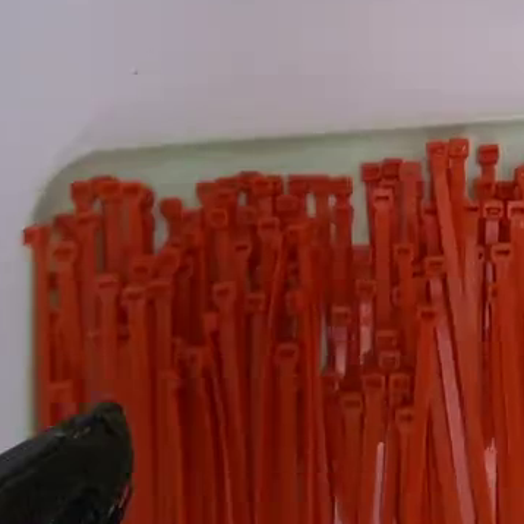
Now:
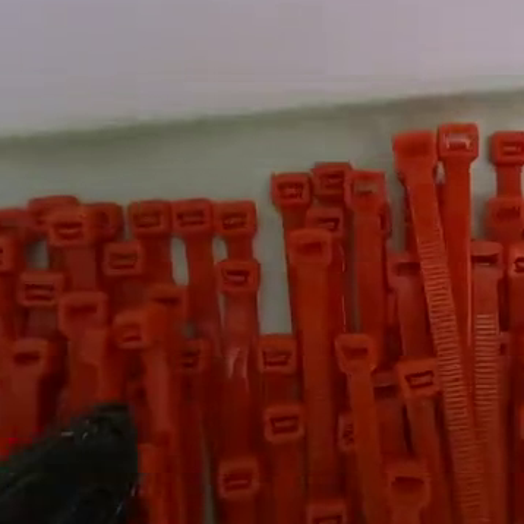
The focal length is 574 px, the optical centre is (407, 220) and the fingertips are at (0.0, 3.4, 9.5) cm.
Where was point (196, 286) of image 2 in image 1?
[320, 219]
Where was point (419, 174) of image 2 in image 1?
[438, 164]
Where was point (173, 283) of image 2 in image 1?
[308, 217]
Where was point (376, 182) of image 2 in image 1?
[416, 168]
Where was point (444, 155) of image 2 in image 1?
[451, 154]
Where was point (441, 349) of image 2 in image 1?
[447, 251]
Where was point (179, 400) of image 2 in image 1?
[313, 273]
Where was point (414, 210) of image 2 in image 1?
[435, 181]
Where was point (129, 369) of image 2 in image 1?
[289, 257]
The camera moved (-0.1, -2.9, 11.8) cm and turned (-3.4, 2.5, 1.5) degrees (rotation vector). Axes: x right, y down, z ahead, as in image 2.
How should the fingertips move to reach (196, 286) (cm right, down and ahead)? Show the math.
In image 1: (320, 219)
Lens distortion: small
Corrected for the turn = (320, 219) rotated by (3.4, -2.5, -1.5) degrees = (294, 187)
Parallax in y = 187 - 286 = -99 px
Pixels from centre = 187 - 220 = -33 px
Depth = (focal length × move down - pixels from centre × move ahead) / parallax = (574 × (-2.9) - (-33) × 11.8) / (-99) = (-1664.6 - (-389.4)) / (-99) = -1275.2 / (-99) = 12.9 cm
Right of the camera = (x - centre x) × depth / focal length = (196 - 407) × 12.9 / 574 = -4.7 cm
Down from the camera = (y - centre y) × depth / focal length = (286 - 220) × 12.9 / 574 = 1.5 cm
From the fingertips = (right, down, depth) - fingertips = (-4.7, 1.5, 12.9) - (0.0, 3.4, 9.5) = (-4.7, -1.9, 3.4) cm
Between the fingers? no
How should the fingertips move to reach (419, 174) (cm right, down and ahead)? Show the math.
In image 1: (438, 164)
Lens distortion: small
Corrected for the turn = (438, 164) rotated by (3.4, -2.5, -1.5) degrees = (411, 129)
Parallax in y = 129 - 174 = -45 px
Pixels from centre = 129 - 220 = -91 px
Depth = (focal length × move down - pixels from centre × move ahead) / parallax = (574 × (-2.9) - (-91) × 11.8) / (-45) = (-1664.6 - (-1073.8)) / (-45) = -590.8 / (-45) = 13.1 cm
Right of the camera = (x - centre x) × depth / focal length = (419 - 407) × 13.1 / 574 = 0.3 cm
Down from the camera = (y - centre y) × depth / focal length = (174 - 220) × 13.1 / 574 = -1.0 cm
From the fingertips = (right, down, depth) - fingertips = (0.3, -1.0, 13.1) - (0.0, 3.4, 9.5) = (0.3, -4.4, 3.6) cm
Between the fingers? no
